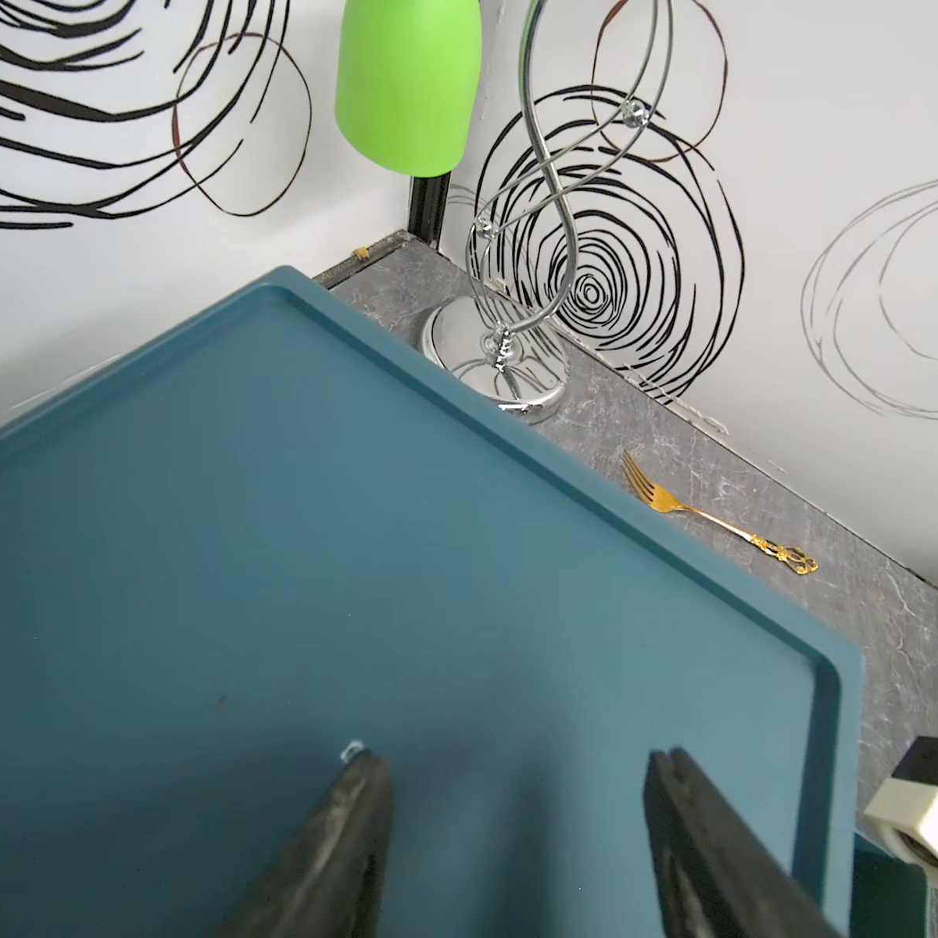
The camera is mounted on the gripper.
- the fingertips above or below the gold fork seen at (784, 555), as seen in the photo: below
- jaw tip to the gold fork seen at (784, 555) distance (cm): 45
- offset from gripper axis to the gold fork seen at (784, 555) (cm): 24 to the right, then 18 down
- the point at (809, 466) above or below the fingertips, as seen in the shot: above
